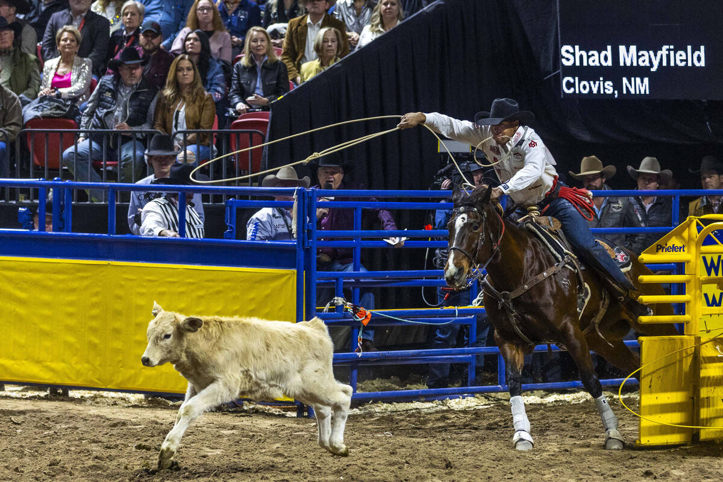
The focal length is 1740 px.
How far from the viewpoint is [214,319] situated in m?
10.9

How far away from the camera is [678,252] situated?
12.6 metres

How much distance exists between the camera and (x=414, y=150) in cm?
1900

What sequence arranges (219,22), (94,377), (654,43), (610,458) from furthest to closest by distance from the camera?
1. (219,22)
2. (654,43)
3. (94,377)
4. (610,458)

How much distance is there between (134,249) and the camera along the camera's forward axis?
1520cm

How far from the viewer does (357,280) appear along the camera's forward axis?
15.7 meters

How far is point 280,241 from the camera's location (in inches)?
573

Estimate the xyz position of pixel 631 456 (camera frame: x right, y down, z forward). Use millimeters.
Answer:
(1847, 1476, 11922)

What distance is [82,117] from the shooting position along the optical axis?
2236 cm

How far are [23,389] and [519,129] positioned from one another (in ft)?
20.1

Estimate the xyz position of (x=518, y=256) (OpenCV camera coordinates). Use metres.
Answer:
(1.14, 0.12, 12.63)

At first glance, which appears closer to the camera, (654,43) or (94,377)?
(94,377)

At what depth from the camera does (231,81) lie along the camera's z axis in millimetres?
22781

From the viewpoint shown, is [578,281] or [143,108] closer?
[578,281]

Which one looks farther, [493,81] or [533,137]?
[493,81]

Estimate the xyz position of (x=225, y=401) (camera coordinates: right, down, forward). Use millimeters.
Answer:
(-821, 966, 10469)

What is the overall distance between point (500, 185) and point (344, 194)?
2356 mm

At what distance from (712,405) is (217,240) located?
4549 millimetres

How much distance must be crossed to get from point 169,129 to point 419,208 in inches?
270

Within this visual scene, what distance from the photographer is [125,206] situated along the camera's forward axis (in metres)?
19.7

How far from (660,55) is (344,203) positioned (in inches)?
235

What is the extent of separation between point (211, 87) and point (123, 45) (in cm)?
227

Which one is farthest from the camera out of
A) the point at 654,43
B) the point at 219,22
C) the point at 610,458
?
the point at 219,22
